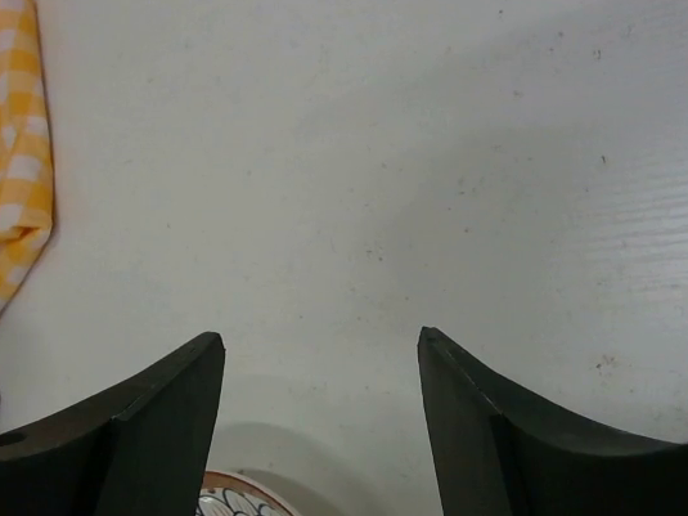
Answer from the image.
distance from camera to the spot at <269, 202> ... 29 centimeters.
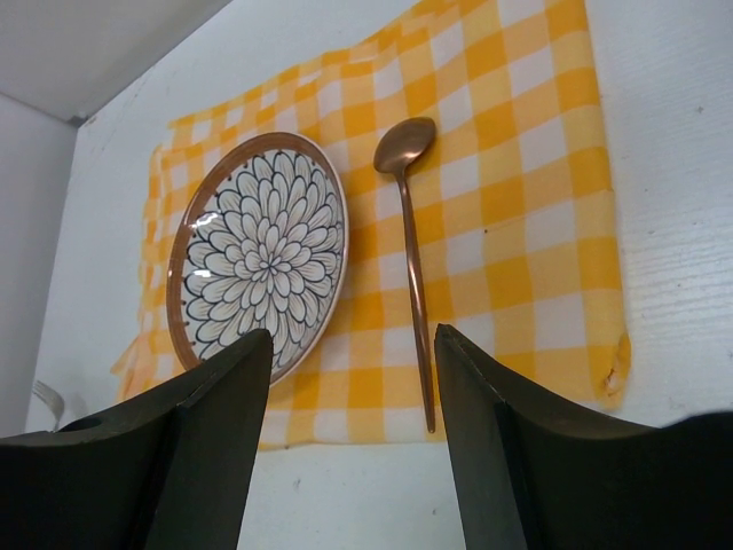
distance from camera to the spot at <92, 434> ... 7 centimeters.
